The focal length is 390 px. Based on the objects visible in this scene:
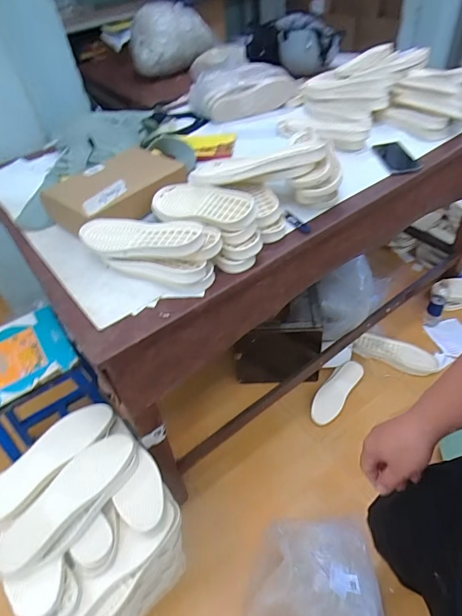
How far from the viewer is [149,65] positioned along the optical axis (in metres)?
1.618

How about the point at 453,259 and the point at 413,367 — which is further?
the point at 453,259

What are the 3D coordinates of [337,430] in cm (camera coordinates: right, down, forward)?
(34.4, 39.5, 128.0)

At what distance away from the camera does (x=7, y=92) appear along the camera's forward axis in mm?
1059

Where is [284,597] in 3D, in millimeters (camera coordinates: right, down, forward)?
(111, 605, 828)

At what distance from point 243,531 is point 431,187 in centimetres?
107.5

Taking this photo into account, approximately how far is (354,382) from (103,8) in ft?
6.908

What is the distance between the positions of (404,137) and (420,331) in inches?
29.48

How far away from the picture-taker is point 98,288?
77.5 cm

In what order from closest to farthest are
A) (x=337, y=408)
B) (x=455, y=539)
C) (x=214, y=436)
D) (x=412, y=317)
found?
1. (x=455, y=539)
2. (x=214, y=436)
3. (x=337, y=408)
4. (x=412, y=317)

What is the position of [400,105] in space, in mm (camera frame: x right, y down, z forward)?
(494, -589, 1148)

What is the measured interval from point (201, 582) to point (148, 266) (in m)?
0.858

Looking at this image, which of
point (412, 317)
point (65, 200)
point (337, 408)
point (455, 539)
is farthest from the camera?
point (412, 317)

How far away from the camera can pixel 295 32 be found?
1.354m

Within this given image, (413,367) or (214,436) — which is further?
(413,367)

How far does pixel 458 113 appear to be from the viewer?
1.063 meters

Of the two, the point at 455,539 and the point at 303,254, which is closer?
the point at 455,539

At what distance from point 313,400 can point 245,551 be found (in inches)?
19.58

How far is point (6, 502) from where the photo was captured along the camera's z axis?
0.767 m

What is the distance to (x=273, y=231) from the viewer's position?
82.7 centimetres

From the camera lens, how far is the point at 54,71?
110.2 centimetres

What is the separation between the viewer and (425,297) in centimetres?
160.2

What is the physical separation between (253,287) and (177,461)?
1.906 feet
